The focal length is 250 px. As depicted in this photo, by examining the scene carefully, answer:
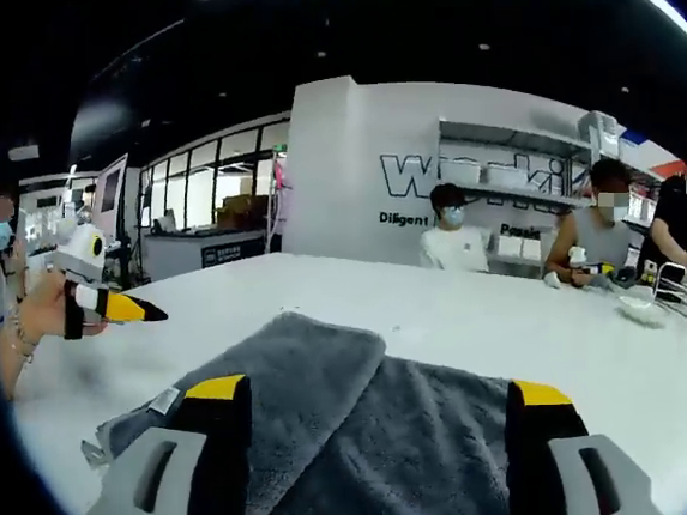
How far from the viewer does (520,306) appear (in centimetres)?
51.2

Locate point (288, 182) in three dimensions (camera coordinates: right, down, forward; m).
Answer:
(-0.634, -0.844, 2.733)

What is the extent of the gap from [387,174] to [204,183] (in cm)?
350.4

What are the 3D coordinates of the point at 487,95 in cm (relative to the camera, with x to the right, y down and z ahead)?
(150.9, -183.4, 202.9)

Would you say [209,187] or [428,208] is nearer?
[428,208]

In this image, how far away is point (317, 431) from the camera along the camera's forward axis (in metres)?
0.181

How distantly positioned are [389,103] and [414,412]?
9.691 feet

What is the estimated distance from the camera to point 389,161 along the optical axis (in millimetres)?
2540

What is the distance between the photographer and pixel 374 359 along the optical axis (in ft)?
0.946

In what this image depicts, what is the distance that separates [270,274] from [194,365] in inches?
19.76

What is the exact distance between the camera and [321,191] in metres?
2.653

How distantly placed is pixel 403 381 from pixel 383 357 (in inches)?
2.26

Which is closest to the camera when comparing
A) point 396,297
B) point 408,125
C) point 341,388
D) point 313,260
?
point 341,388

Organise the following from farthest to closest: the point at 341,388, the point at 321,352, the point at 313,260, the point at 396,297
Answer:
1. the point at 313,260
2. the point at 396,297
3. the point at 321,352
4. the point at 341,388

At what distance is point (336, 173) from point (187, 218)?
11.579ft

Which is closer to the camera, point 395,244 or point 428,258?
point 428,258

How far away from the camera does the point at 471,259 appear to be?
4.518ft

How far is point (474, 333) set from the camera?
0.385 m

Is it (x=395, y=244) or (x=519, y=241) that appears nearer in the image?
(x=519, y=241)

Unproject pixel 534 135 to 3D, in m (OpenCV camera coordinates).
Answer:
(1.614, -1.104, 1.550)

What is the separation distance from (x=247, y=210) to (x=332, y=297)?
2604 millimetres

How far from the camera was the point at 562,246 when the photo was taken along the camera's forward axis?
865 mm

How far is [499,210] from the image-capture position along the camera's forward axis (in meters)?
2.196
